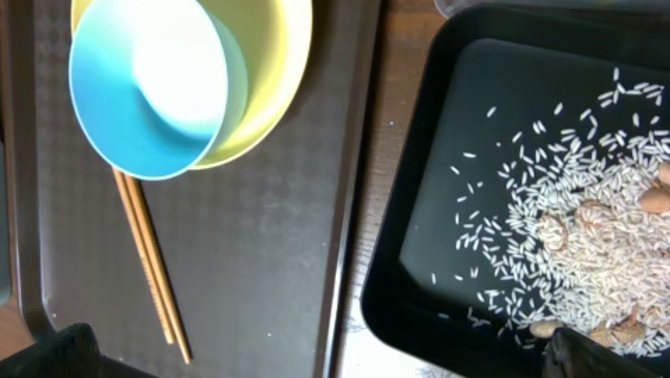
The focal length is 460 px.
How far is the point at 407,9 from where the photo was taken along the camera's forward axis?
0.265m

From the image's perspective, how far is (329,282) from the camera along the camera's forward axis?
1.008 ft

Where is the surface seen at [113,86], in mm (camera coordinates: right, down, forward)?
(-148, -69, 298)

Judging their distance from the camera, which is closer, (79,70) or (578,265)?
(578,265)

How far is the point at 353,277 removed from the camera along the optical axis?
304mm

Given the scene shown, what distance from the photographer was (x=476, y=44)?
25.4cm

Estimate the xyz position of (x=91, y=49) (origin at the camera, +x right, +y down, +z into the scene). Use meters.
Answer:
(-0.154, -0.088, 0.282)

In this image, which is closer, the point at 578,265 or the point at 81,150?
the point at 578,265

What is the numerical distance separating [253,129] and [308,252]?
9.1cm

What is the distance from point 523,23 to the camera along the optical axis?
0.236 metres

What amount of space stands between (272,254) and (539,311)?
0.174 m

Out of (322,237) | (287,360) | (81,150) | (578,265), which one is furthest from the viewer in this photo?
(81,150)

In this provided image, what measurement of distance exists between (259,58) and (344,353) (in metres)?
0.209

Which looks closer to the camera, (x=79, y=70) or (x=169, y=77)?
(x=79, y=70)

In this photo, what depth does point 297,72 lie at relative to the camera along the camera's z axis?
0.280 m

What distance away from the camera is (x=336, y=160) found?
0.293 metres

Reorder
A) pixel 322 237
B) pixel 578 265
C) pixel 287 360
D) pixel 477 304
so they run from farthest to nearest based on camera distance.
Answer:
pixel 287 360
pixel 322 237
pixel 477 304
pixel 578 265

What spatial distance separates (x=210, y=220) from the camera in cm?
33.2

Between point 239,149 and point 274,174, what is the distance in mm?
30

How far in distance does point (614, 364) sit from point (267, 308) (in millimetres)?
275

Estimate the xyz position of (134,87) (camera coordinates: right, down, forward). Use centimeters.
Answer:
(-13.9, -7.0, 30.9)

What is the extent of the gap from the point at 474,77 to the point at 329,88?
0.086 meters

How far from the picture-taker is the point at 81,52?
0.277 meters
